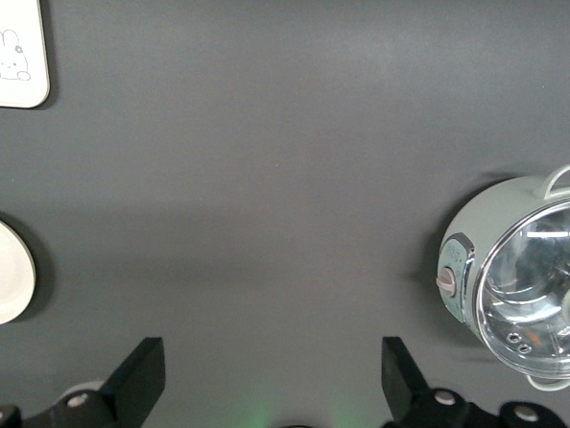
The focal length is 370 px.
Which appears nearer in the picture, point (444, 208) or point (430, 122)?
point (430, 122)

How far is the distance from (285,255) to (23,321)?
459mm

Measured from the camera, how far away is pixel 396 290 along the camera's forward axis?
59.3cm

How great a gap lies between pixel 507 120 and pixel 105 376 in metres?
0.771

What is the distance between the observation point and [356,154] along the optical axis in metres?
0.536

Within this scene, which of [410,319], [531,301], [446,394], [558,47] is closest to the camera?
[446,394]

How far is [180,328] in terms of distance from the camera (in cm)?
62.1

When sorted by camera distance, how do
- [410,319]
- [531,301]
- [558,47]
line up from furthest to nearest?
[410,319] > [531,301] > [558,47]

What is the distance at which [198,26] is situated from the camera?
495 millimetres

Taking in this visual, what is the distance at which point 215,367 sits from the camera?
2.103 ft

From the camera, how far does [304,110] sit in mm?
521

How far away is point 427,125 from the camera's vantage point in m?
0.522

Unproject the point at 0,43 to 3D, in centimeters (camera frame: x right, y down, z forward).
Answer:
(-38.2, -22.9, 50.4)

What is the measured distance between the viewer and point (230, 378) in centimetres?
64.7

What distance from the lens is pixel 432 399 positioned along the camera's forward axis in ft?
0.339

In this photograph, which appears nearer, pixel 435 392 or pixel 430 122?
pixel 435 392

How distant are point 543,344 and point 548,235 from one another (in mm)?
153

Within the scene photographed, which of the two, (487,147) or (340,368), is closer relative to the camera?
(487,147)

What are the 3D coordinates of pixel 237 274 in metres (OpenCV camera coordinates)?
(-0.075, 0.097, 0.592)

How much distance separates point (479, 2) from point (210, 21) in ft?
1.155

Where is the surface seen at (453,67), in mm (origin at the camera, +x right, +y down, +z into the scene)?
(229, -199, 501)

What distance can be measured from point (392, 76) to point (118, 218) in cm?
45.2

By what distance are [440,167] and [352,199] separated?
136 mm
